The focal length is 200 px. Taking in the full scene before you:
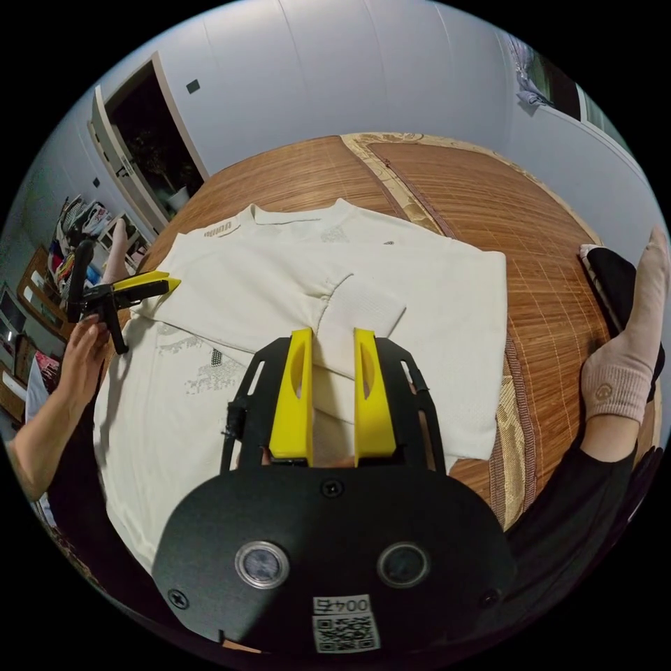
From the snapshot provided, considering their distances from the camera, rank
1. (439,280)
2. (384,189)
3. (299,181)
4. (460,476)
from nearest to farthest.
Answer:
(460,476), (439,280), (384,189), (299,181)

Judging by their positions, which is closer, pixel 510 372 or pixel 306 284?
pixel 510 372

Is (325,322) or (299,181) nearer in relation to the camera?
(325,322)

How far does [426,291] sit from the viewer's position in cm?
21.7

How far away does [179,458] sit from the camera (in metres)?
0.176

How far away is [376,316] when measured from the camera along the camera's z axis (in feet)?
0.704

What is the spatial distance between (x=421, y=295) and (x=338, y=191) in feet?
1.161

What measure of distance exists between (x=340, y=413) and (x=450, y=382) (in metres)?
0.110

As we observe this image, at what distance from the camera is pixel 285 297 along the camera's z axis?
0.252 meters

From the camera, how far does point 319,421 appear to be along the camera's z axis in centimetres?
17.8

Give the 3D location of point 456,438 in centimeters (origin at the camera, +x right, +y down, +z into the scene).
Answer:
(10.7, 8.8, 14.1)

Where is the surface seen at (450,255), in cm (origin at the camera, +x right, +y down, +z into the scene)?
(16.0, -11.8, 23.4)

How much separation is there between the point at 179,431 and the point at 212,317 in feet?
0.565

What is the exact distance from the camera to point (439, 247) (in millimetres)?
245

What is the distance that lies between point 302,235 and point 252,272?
0.349ft

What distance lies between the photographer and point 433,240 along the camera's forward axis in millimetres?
254

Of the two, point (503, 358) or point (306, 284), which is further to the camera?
point (306, 284)

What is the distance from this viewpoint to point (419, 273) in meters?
0.231

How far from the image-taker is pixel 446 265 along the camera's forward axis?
22.8 cm

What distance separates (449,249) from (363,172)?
399mm

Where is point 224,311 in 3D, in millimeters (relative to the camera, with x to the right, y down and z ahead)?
(-170, -42, 263)

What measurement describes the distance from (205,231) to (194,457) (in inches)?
20.32

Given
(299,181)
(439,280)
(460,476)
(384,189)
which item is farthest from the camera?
(299,181)
